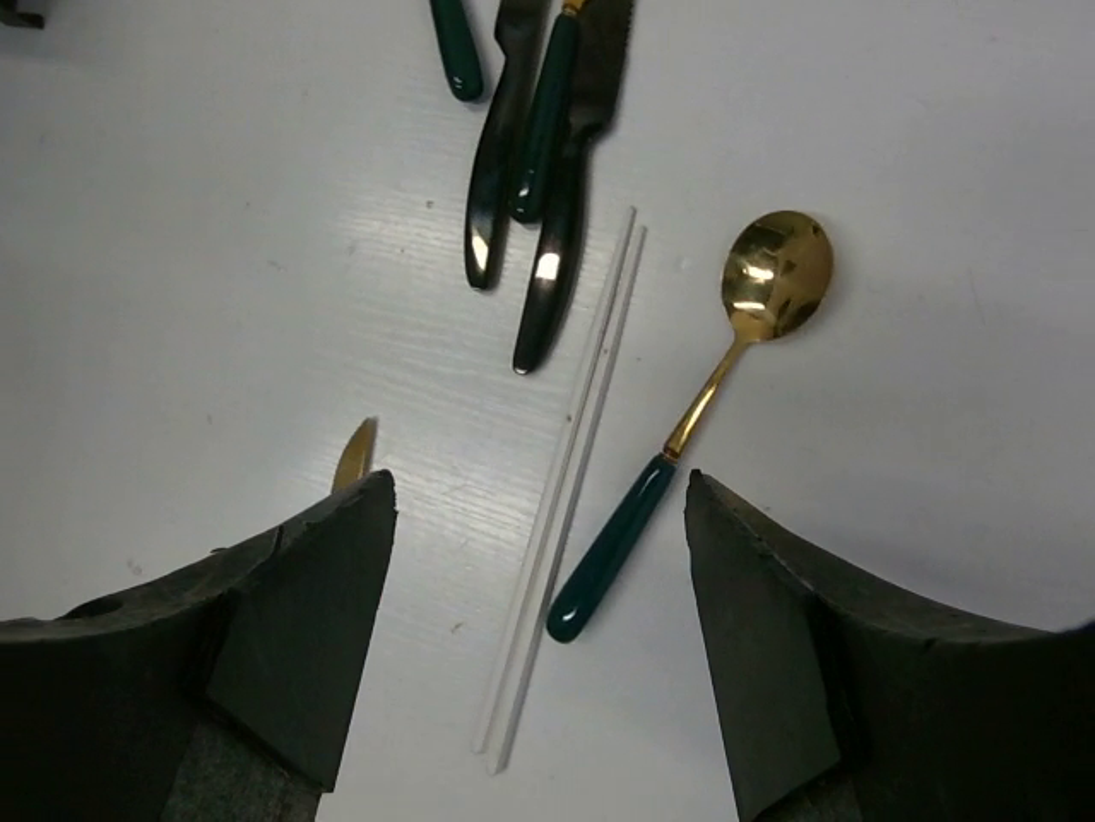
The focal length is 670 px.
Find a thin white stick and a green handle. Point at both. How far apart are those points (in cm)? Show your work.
Thin white stick: pixel (591, 355), depth ≈ 26.8 cm
Green handle: pixel (587, 586), depth ≈ 26.3 cm
Difference across the image ≈ 9.1 cm
Depth difference = 26.8 - 26.3 = 0.5 cm
Straight-line distance = √(difference across the image² + depth difference²) = √(9.1² + 0.5²) = 9.1 cm
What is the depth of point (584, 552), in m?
0.273
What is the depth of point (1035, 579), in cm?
23.8
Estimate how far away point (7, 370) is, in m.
0.332
